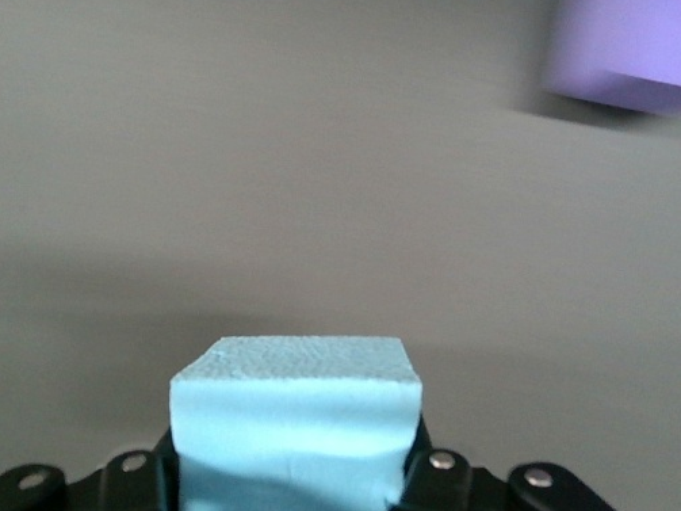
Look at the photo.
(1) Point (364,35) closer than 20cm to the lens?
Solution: nope
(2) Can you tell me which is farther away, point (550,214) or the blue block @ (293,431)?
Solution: The more distant is point (550,214).
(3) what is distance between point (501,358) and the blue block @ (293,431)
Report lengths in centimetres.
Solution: Around 22cm.
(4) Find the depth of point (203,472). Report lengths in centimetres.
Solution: Depth: 12cm.
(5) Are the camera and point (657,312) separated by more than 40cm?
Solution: nope
